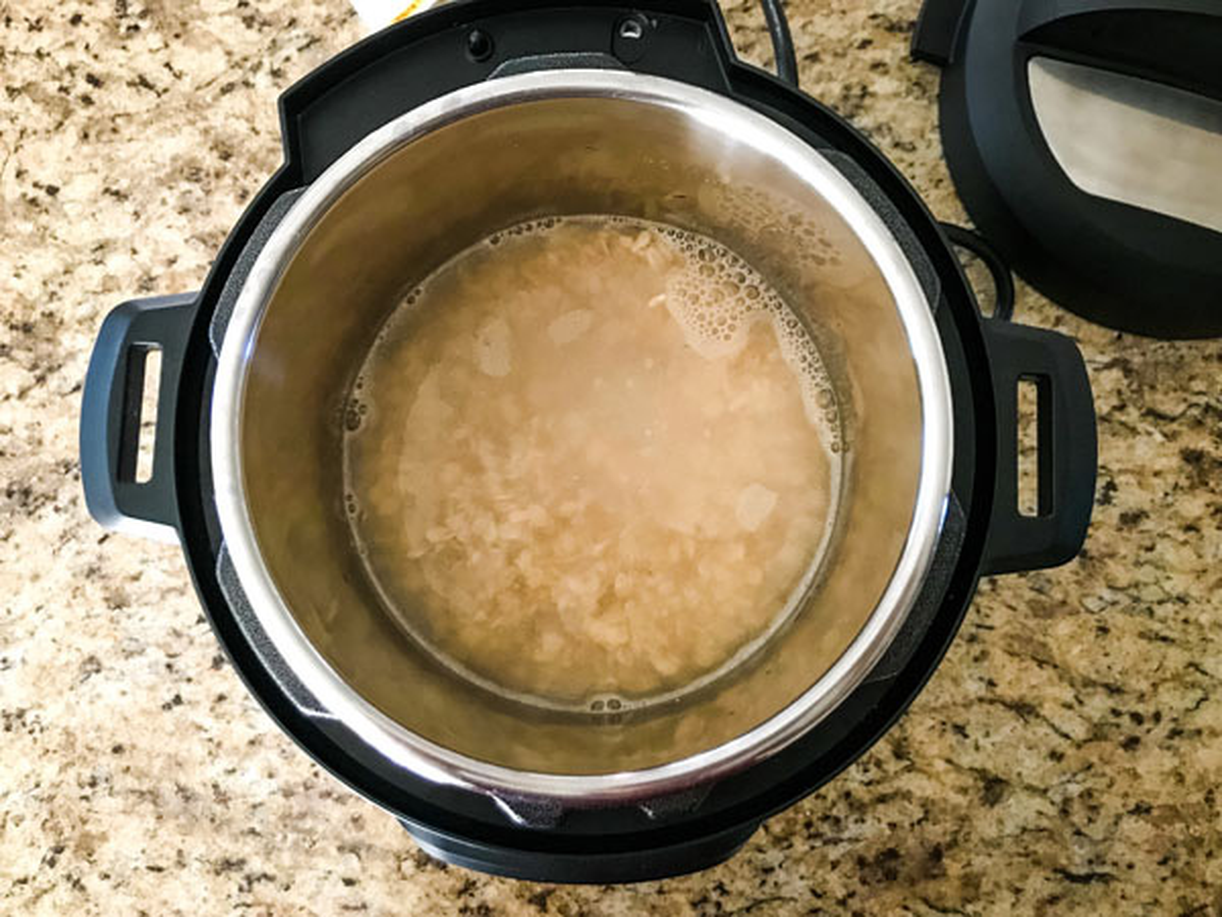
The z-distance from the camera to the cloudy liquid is 612 millimeters.
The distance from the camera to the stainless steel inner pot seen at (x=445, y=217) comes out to 595 millimeters.
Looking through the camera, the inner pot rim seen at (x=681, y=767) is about 497 millimeters away.
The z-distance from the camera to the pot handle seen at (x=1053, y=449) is 546 millimeters.
